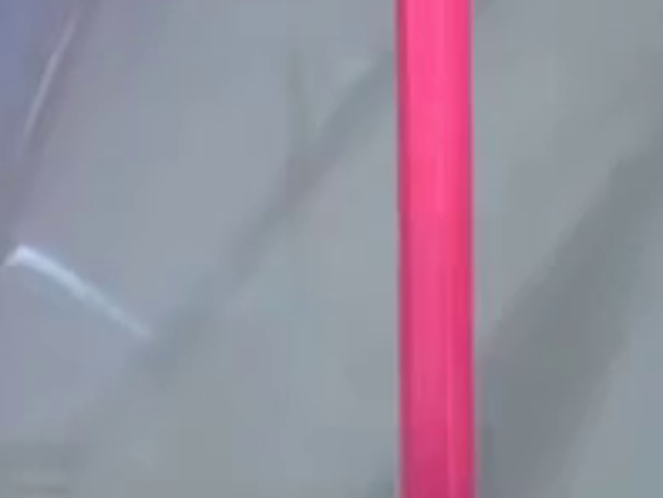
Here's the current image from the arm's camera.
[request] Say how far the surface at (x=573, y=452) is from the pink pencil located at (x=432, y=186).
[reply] 9.8 centimeters
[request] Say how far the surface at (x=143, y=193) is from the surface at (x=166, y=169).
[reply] 0.6 centimeters
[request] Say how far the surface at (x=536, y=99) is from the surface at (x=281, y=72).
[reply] 4.6 centimeters
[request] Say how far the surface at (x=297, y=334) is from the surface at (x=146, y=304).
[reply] 2.6 centimeters
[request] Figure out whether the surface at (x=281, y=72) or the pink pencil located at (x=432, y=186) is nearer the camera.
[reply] the pink pencil located at (x=432, y=186)
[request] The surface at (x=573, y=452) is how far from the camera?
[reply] 19.2 centimeters
